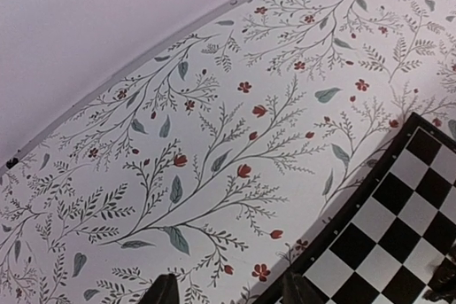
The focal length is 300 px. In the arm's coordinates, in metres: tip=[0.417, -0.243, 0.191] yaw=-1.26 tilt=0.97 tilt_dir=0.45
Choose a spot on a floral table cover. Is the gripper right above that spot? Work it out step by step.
Floral table cover: pixel (203, 170)
Going straight down, the gripper lands at: (270, 288)
Gap right in the image ≈ -0.068 m
Gap up in the image ≈ 0.125 m
Image right, in the arm's axes = (cos(yaw), sin(yaw)) = (cos(-1.26), sin(-1.26)) = (0.306, -0.952)
Image up, in the arm's axes = (-sin(yaw), cos(yaw)) = (0.952, 0.306)
Move = gap right × image right + gap up × image up = -0.068 × (0.306, -0.952) + 0.125 × (0.952, 0.306) = (0.098, 0.103) m
New position = tip + move = (0.417, -0.243) + (0.098, 0.103) = (0.515, -0.140) m
Length of the move = √(0.098² + 0.103²) = 0.142 m
Lined up (within 0.02 m)? 0.142 ≥ 0.02, so no
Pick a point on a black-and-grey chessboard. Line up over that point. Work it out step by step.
Black-and-grey chessboard: pixel (428, 198)
Going straight down, the gripper lands at: (270, 288)
Gap right in the image ≈ 0.156 m
Gap up in the image ≈ 0.062 m
Image right, in the arm's axes = (cos(yaw), sin(yaw)) = (cos(-1.26), sin(-1.26)) = (0.306, -0.952)
Image up, in the arm's axes = (-sin(yaw), cos(yaw)) = (0.952, 0.306)
Move = gap right × image right + gap up × image up = 0.156 × (0.306, -0.952) + 0.062 × (0.952, 0.306) = (0.107, -0.130) m
New position = tip + move = (0.417, -0.243) + (0.107, -0.130) = (0.524, -0.373) m
Length of the move = √(0.107² + (-0.130)²) = 0.168 m
Lined up before moving (within 0.02 m)? 0.168 ≥ 0.02, so no
